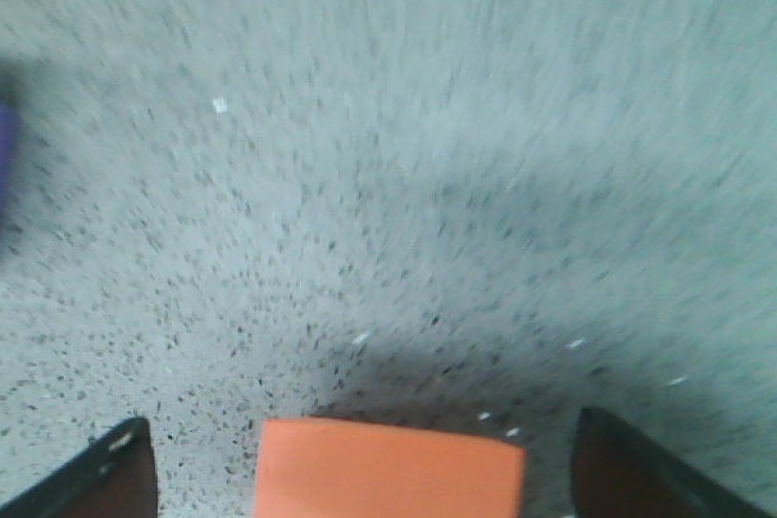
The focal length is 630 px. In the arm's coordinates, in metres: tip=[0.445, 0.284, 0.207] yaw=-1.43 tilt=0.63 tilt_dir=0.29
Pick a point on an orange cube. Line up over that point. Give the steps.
Orange cube: at (380, 517)
Spot straight below the gripper: (390, 460)
Offset right in the picture ≈ -0.003 m
Offset up in the picture ≈ -0.012 m
Picture right, in the arm's axes = (cos(yaw), sin(yaw)) = (cos(-1.43), sin(-1.43)) = (0.140, -0.990)
Picture up, in the arm's axes = (-sin(yaw), cos(yaw)) = (0.990, 0.140)
Move = offset right × picture right + offset up × picture up = -0.003 × (0.140, -0.990) + (-0.012) × (0.990, 0.140) = (-0.012, 0.001) m
Target = tip + move = (0.445, 0.284) + (-0.012, 0.001) = (0.433, 0.285) m
Length of the move = √((-0.012)² + 0.001²) = 0.012 m
Lined up before the move (within 0.02 m)? 0.012 < 0.02, so yes
